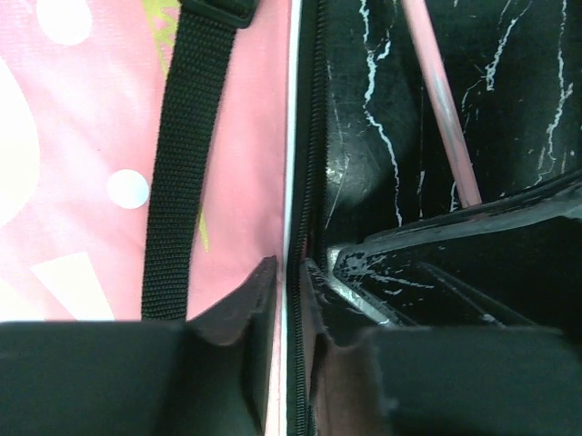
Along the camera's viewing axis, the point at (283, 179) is 15 centimetres out.
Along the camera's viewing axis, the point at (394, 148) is 15 centimetres out.
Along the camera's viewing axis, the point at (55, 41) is 13 centimetres out.
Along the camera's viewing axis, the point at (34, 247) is 14 centimetres out.
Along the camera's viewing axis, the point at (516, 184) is 15 centimetres out.
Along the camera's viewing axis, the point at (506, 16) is 14 centimetres out.
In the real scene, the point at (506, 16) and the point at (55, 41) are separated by 17 centimetres, point to point.
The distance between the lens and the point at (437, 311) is 11 centimetres.
